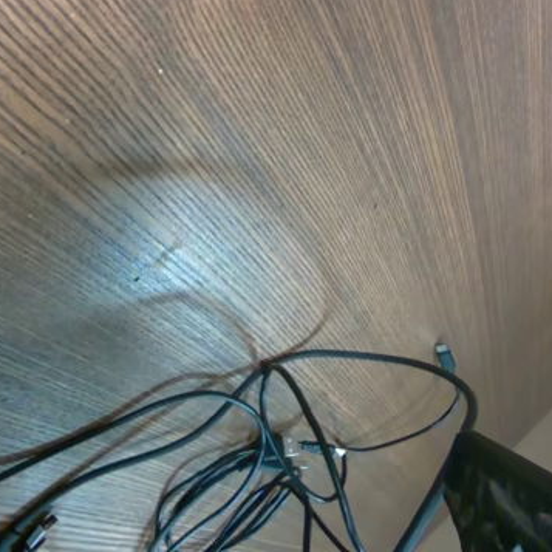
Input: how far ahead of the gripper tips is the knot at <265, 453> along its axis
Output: 17.3cm.
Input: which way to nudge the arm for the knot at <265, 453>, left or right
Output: Right.
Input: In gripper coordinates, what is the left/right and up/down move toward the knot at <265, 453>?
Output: Right 3.5cm, down 17.8cm.
